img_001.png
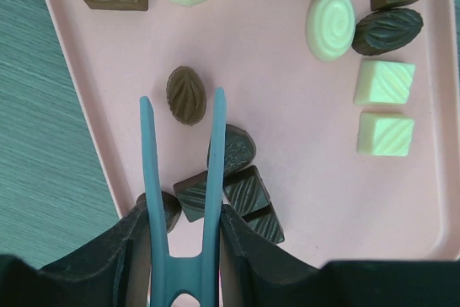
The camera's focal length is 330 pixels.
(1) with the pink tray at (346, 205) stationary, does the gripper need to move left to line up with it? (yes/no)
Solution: no
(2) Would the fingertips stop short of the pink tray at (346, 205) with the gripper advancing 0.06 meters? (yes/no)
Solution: no
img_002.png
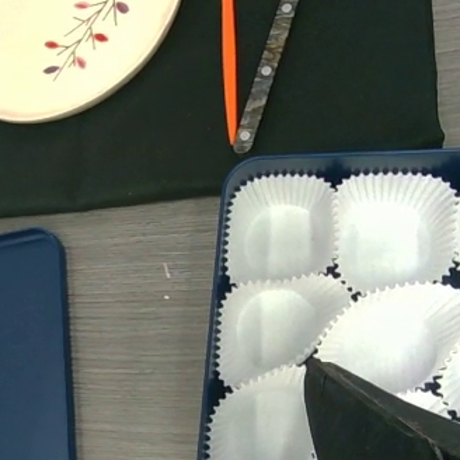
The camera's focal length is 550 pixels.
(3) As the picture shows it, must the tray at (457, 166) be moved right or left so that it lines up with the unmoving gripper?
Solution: left
